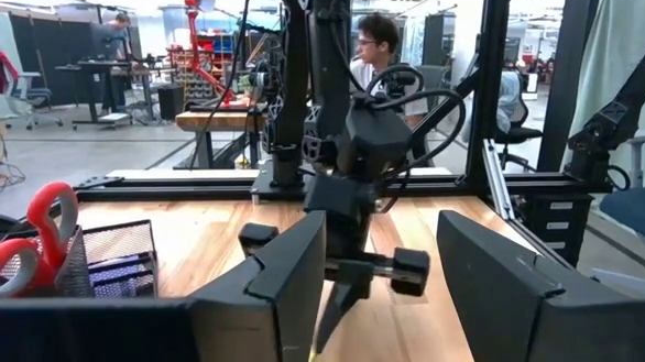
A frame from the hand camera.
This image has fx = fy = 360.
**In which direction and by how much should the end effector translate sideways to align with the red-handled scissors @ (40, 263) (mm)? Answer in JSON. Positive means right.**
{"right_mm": -222}

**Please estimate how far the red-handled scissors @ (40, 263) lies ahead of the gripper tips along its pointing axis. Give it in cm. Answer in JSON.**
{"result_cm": 10.3}

